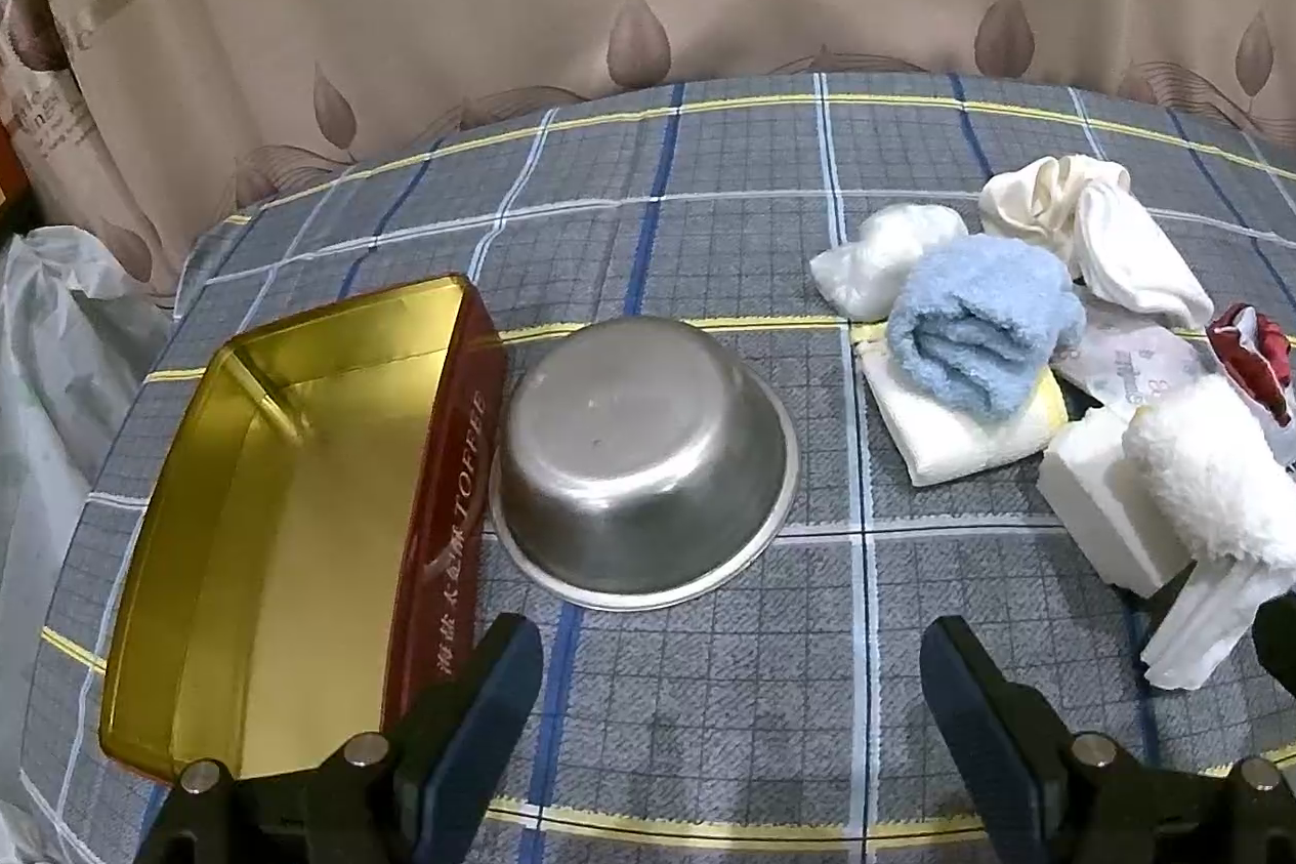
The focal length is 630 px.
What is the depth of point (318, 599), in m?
0.226
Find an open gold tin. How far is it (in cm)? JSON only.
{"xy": [280, 521], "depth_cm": 24.9}
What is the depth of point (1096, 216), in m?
0.234
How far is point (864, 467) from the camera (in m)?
0.241
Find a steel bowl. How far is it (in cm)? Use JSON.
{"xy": [638, 459], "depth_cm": 20.5}
